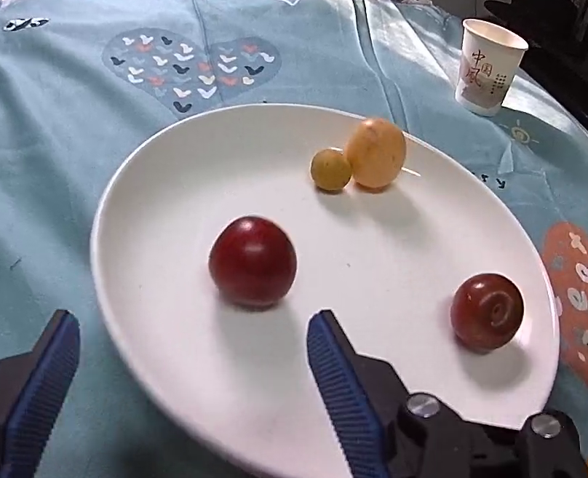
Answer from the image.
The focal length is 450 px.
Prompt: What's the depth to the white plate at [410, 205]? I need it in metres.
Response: 0.301 m

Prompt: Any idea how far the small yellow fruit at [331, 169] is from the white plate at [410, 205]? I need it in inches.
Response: 2.5 in

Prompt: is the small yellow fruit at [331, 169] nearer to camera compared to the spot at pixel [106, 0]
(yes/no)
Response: Yes

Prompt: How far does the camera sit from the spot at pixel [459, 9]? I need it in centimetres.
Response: 115.0 cm

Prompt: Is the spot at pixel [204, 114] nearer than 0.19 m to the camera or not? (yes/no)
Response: No

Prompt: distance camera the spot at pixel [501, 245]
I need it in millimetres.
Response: 274 mm

